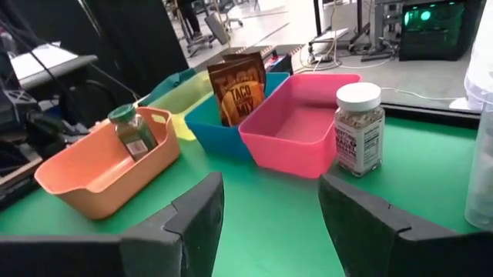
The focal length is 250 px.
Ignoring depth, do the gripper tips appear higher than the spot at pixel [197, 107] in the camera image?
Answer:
No
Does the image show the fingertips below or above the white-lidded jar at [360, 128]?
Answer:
Below
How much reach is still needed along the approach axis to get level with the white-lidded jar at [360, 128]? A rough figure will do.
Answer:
163 mm
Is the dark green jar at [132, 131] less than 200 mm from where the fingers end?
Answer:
No
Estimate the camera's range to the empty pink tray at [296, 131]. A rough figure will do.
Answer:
428 mm
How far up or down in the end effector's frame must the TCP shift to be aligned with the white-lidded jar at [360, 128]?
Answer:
28 mm down
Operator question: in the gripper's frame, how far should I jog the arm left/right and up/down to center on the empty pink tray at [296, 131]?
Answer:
67 mm right, then 82 mm down
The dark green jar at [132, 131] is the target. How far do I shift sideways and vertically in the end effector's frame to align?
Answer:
208 mm left, then 78 mm down
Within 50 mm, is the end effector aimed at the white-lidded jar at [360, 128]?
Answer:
No
